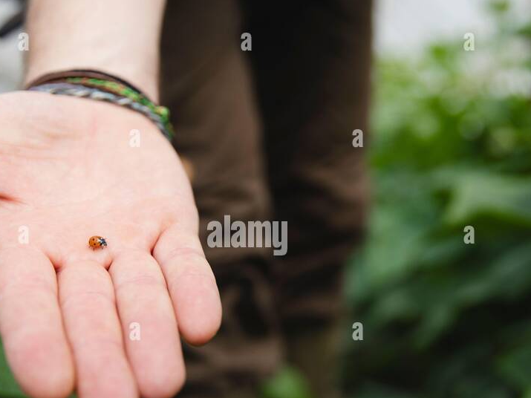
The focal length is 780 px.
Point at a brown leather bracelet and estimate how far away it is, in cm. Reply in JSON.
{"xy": [80, 73], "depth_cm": 36.0}
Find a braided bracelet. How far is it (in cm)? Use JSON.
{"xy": [105, 94], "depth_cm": 36.1}
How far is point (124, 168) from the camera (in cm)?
35.7
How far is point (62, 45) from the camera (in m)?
0.36
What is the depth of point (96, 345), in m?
0.29
